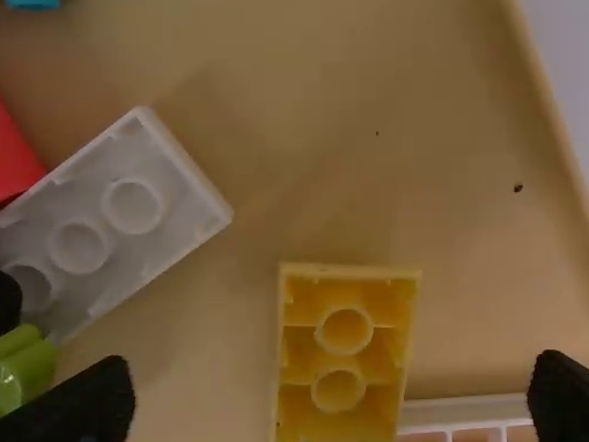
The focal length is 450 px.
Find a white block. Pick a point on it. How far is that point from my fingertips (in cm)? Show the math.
Where the fingertips would meet: at (332, 378), depth ≈ 9.5 cm
White block: at (108, 223), depth ≈ 10.3 cm
Forward = object depth − fingertip depth = 10.3 − 9.5 = 0.8 cm
Right of the fingertips ≈ -5.1 cm
Down from the fingertips ≈ -3.2 cm
Distance = √(forward² + right² + down²) = √(0.8² + (-5.1)² + (-3.2)²) = 6.1 cm
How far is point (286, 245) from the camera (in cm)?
12.0
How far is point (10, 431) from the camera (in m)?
0.063
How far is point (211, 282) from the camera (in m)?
0.121
